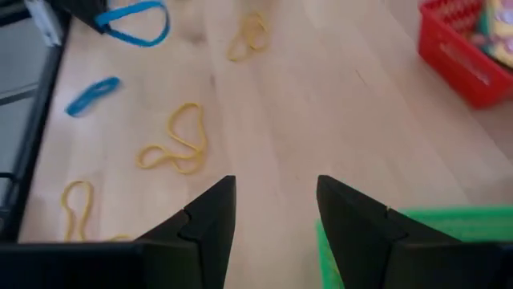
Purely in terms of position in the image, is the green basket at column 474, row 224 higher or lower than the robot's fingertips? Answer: lower
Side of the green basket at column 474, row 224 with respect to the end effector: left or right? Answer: right
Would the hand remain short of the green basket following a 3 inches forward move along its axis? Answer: nope
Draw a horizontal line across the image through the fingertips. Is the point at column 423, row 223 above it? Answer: nope
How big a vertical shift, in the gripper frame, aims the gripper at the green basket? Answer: down: 2.2 inches
